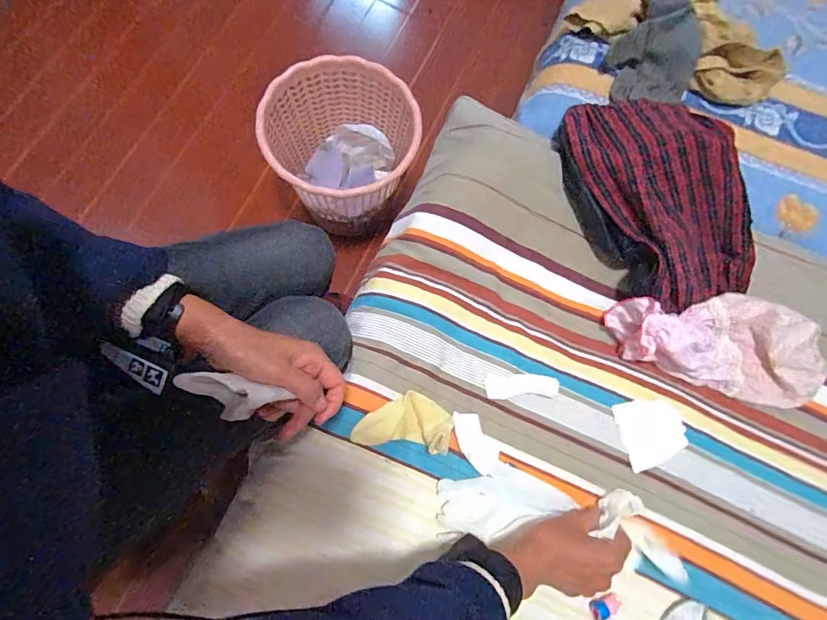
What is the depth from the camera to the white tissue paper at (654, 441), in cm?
51.9
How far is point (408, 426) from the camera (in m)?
0.488
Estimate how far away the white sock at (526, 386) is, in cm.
53.1
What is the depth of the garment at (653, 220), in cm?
55.1
